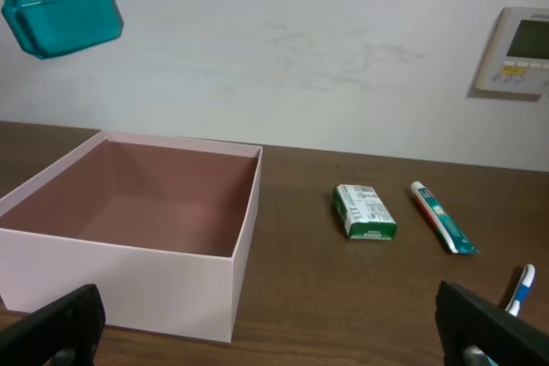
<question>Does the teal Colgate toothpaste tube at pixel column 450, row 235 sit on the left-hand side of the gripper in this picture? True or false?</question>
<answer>False.</answer>
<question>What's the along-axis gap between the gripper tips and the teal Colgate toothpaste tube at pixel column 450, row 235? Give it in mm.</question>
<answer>265 millimetres.</answer>
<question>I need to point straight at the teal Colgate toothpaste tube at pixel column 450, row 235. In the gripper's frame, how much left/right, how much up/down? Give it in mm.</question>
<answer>228 millimetres right, then 153 millimetres down.</answer>
